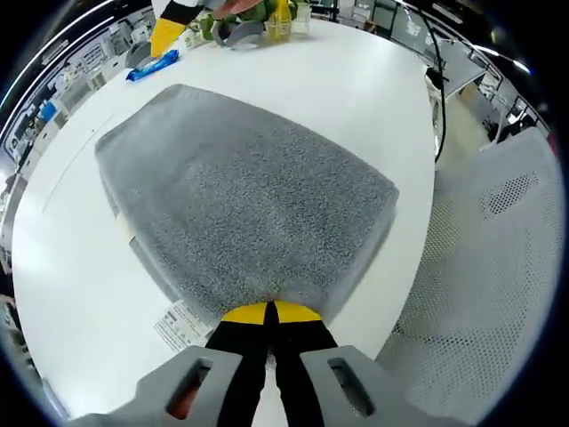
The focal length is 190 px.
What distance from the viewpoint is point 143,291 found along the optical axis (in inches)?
4.74

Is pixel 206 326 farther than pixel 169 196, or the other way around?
pixel 169 196

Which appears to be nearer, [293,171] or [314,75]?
[293,171]

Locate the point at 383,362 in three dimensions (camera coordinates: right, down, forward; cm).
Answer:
(8.5, 11.8, 10.0)

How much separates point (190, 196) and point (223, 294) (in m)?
0.081

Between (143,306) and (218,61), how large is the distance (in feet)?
1.526

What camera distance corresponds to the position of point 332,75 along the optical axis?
26.5 cm

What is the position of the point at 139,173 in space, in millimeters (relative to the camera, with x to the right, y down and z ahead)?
(-147, -46, 155)

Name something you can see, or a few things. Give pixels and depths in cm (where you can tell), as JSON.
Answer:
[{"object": "blue packet", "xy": [152, 67]}, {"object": "white table", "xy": [356, 98], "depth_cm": 23.1}, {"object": "mesh chair", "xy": [498, 267]}, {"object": "grey towel", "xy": [244, 196], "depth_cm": 14.0}]

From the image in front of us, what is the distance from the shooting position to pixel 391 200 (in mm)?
139

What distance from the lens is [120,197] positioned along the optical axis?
0.474 feet

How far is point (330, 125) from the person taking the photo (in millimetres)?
197

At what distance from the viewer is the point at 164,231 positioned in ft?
0.421

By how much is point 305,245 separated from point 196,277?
7.7 centimetres

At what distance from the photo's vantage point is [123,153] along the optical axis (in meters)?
0.171

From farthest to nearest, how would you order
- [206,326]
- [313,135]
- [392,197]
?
[313,135] > [392,197] > [206,326]

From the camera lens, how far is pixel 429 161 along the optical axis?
0.185 m

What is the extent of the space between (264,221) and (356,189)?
0.253ft
